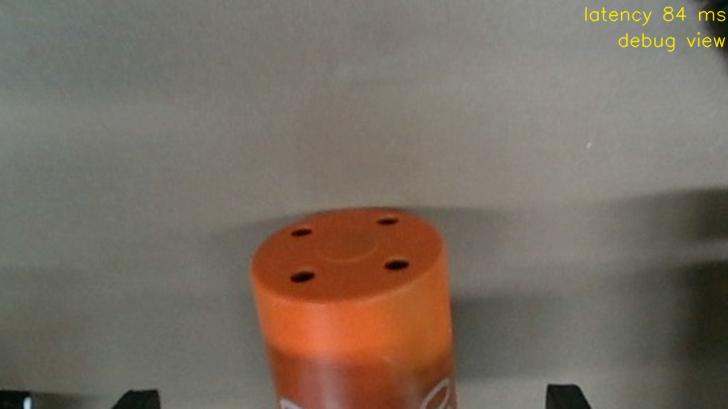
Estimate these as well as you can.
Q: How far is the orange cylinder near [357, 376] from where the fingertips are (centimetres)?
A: Around 3.3 centimetres
